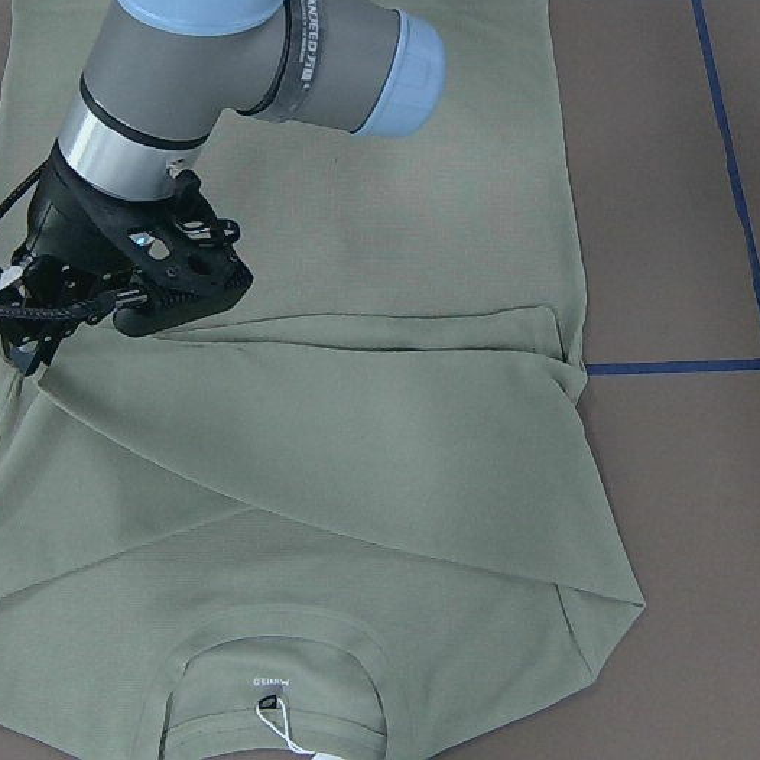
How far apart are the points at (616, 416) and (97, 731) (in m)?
0.465
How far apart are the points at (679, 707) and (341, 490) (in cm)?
29.7
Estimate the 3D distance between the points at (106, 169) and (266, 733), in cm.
43.7
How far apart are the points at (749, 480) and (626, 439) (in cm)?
10.3
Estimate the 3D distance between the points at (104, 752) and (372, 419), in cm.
30.6
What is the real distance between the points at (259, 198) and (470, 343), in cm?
23.1
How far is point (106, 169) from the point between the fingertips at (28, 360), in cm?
20.0
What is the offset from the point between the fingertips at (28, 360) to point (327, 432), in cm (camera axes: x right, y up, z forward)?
19.5, -7.4, 13.6
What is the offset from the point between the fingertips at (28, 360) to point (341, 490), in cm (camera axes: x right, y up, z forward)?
20.8, -11.5, 11.2
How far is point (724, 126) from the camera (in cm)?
95.9
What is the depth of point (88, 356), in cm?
81.0
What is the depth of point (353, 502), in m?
0.786
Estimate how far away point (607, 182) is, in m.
0.926
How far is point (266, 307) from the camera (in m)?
0.851
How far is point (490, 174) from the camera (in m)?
0.919
